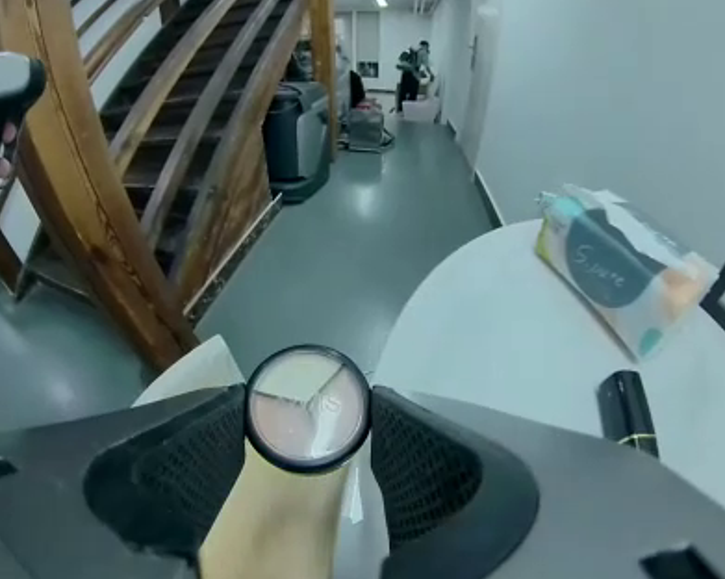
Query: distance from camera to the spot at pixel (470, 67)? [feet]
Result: 7 feet
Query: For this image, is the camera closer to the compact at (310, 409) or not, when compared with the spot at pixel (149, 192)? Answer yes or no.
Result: yes
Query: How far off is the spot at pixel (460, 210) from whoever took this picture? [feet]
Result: 6 feet
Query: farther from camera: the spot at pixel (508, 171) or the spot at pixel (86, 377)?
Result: the spot at pixel (508, 171)
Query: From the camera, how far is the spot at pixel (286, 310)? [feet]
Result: 4 feet
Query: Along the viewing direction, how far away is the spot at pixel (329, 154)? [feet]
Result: 6 feet
